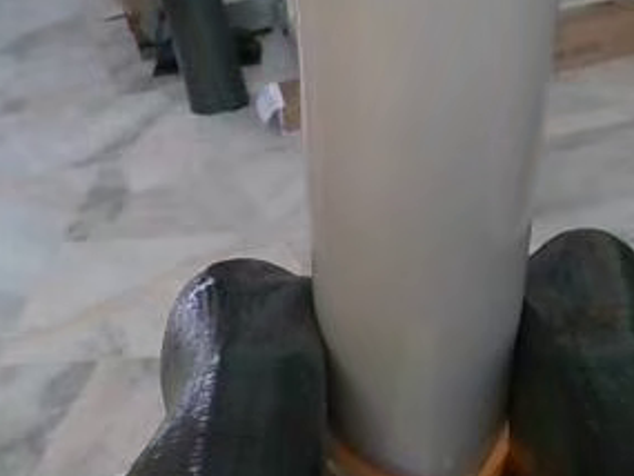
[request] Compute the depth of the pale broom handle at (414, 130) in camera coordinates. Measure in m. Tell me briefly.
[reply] 0.069 m from the camera.
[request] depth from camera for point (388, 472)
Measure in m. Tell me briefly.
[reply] It's about 0.089 m away.
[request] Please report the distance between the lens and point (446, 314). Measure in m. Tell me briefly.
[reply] 0.078 m.
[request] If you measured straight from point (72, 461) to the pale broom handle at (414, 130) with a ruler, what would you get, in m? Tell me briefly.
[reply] Approximately 1.190 m.
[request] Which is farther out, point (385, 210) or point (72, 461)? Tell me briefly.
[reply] Point (72, 461), I'd say.
